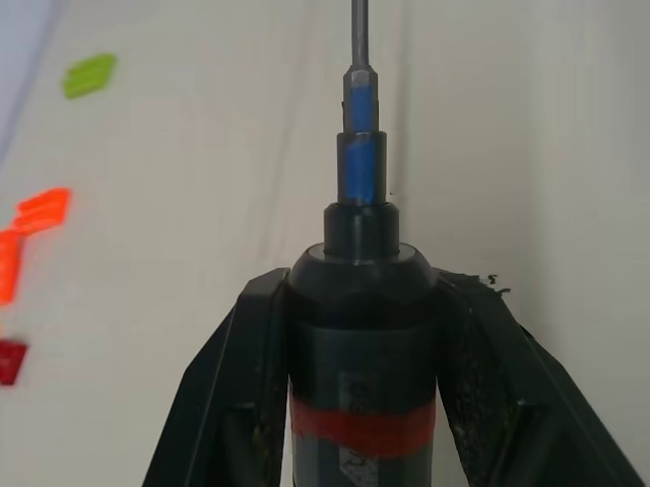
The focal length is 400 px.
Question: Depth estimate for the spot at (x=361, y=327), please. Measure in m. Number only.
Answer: 0.076

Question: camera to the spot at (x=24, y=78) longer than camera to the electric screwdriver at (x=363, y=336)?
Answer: yes

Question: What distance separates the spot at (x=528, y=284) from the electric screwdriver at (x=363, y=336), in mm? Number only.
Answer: 99

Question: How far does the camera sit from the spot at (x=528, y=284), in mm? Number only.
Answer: 147

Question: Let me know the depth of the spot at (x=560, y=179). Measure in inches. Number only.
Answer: 6.0

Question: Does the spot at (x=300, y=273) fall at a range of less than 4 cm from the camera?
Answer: no

